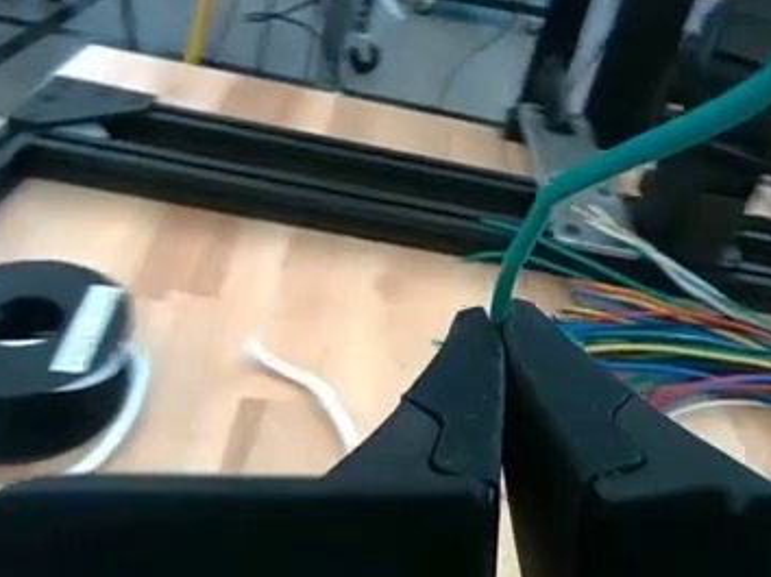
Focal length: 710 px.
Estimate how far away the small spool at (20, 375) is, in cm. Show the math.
True size: about 7.2 cm
Edges: (20, 262), (20, 462)
Apparent size = 462 - 262 = 200 px
Depth = focal length * true size / apparent size = 710 * 7.2 / 200 = 25.6 cm
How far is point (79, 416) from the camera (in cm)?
24.0
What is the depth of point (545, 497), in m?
0.074
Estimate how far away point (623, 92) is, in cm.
71.9
